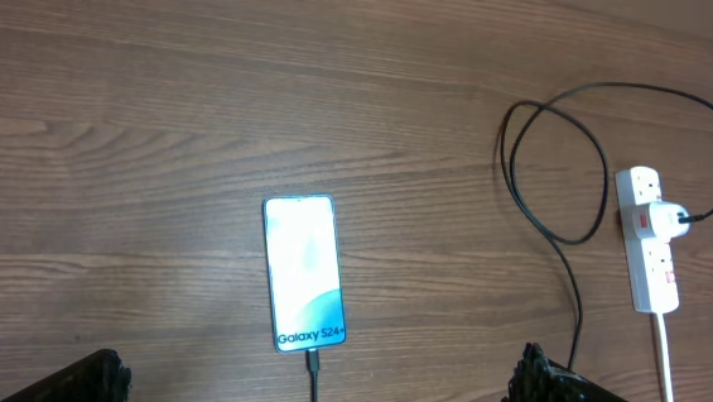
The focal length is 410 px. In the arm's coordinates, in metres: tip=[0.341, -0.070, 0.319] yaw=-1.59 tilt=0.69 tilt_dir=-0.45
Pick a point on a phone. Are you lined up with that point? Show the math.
Phone: at (300, 215)
Where the gripper would land if lowered vertically: (213, 313)
Gap right in the picture ≈ 0.084 m
Gap up in the picture ≈ 0.101 m
Picture right, in the arm's axes = (cos(yaw), sin(yaw)) = (cos(-1.59), sin(-1.59)) = (-0.019, -1.000)
Picture up, in the arm's axes = (-sin(yaw), cos(yaw)) = (1.000, -0.019)
Move = gap right * picture right + gap up * picture up = 0.084 * (-0.019, -1.000) + 0.101 * (1.000, -0.019) = (0.099, -0.086) m
New position = tip + move = (0.341, -0.070) + (0.099, -0.086) = (0.440, -0.156) m
Length of the move = sqrt(0.099^2 + (-0.086)^2) = 0.131 m
Lined up (within 0.02 m)? 0.131 >= 0.02, so no
